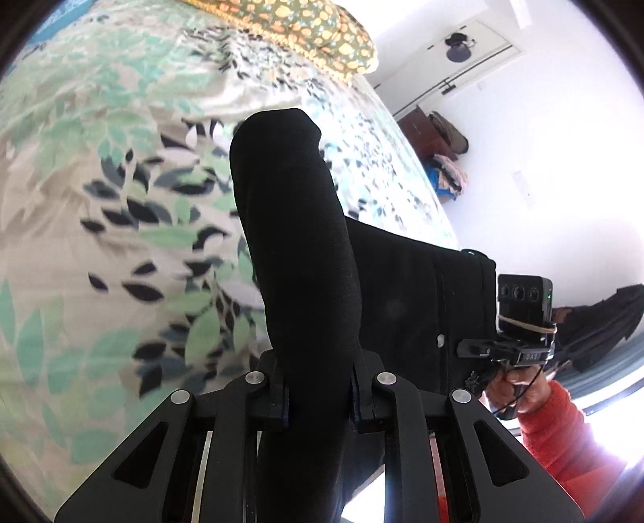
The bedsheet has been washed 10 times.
What depth does the camera see the point at (306,257) at? Roughly is fine. Answer: 4 inches
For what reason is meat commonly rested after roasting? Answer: Meat is rested so that it retains more of its juices when it is carved.
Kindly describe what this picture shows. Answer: A black gripper holds a piece of black fabric beside a bed with a leaf-patterned sheet, while a person in a red sleeve holds a device with a camera on it at the right.
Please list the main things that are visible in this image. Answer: Bed, patterned bedsheet, pillow, black fabric, gripper, hand, red sleeve, door
Identify whichever of the spot at (416,97) and the spot at (299,62) lies farther from the camera. Answer: the spot at (416,97)
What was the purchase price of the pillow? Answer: The price of the pillow cannot be determined from the photo.
What's the depth of the spot at (490,170) in this frame? Roughly is fine. Answer: 67 inches
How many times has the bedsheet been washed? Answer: The bedsheet has been washed 10 times.
Distance, the point at (306,257) to the spot at (494,131)? Roughly is fine. Answer: 100 inches
